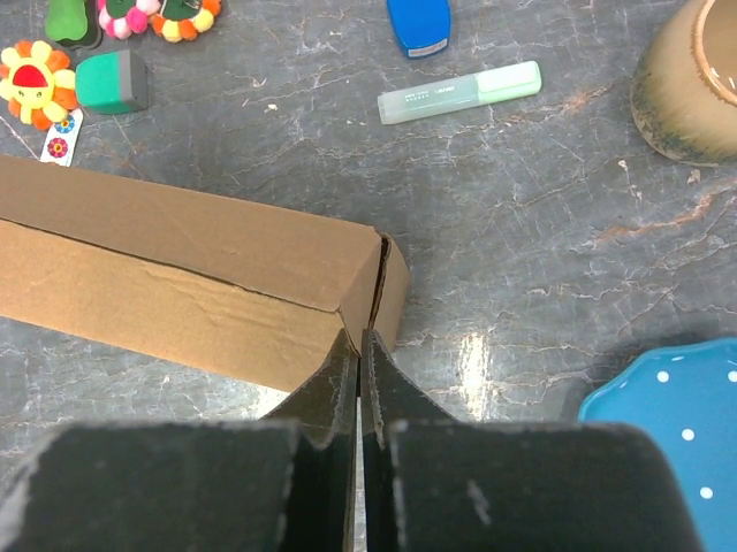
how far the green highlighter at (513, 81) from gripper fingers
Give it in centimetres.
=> 25.5 cm
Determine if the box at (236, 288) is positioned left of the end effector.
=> yes
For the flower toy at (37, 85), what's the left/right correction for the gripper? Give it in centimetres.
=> left: 26.7 cm
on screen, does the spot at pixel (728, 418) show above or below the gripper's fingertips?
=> below
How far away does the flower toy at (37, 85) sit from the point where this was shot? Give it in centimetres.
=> 36.7 cm
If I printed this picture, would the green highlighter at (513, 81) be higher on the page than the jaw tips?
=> yes
